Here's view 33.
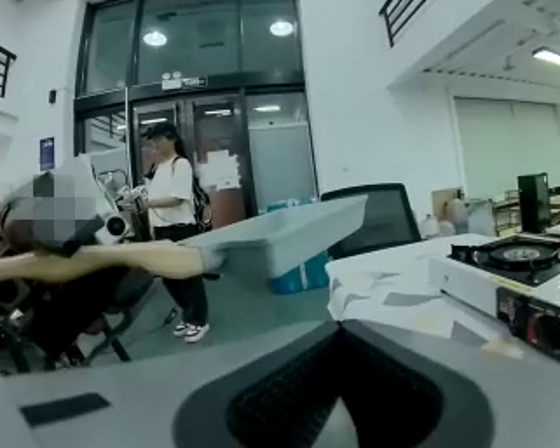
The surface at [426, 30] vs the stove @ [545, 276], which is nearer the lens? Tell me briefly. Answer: the stove @ [545, 276]
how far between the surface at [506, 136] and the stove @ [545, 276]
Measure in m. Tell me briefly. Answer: Close to 5.20 metres.
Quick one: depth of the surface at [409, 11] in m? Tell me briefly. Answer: 2.50 metres.
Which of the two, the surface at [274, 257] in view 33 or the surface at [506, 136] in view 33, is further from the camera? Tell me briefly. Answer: The surface at [506, 136] in view 33, by depth.
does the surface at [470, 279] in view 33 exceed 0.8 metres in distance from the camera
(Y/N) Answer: N.
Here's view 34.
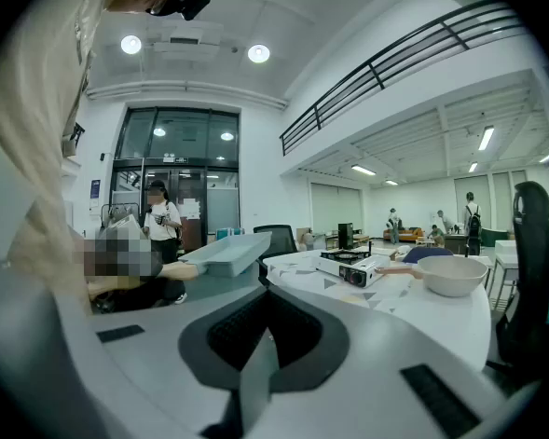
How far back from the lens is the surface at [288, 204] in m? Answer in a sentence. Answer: The camera is 4.34 metres from the surface at [288, 204].
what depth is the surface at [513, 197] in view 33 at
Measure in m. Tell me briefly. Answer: 3.56 metres from the camera.
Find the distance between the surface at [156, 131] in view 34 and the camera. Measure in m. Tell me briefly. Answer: Close to 2.81 metres.
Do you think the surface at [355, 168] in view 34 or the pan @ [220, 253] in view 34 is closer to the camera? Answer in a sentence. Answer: The pan @ [220, 253] in view 34 sits closer.
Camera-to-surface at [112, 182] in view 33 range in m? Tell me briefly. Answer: 3.36 metres.
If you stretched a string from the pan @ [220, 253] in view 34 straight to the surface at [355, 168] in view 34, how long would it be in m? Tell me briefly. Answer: About 3.89 metres.
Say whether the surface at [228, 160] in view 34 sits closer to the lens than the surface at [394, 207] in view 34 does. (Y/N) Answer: Y.
